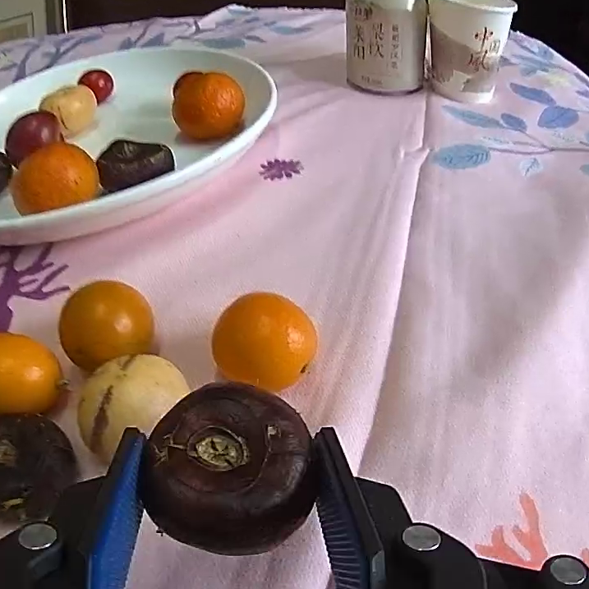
### Which is closer to the camera if you compare the paper cup seen at (x=467, y=19) and the orange seen at (x=262, y=342)?
(1) the orange
(2) the paper cup
(1)

### Work out which of the dark brown round fruit seen at (x=226, y=464) and the white plate seen at (x=139, y=112) is closer to the camera.
(1) the white plate
(2) the dark brown round fruit
(2)

### Does the width of the dark brown round fruit seen at (x=226, y=464) exceed 80 mm?
(1) No
(2) Yes
(1)

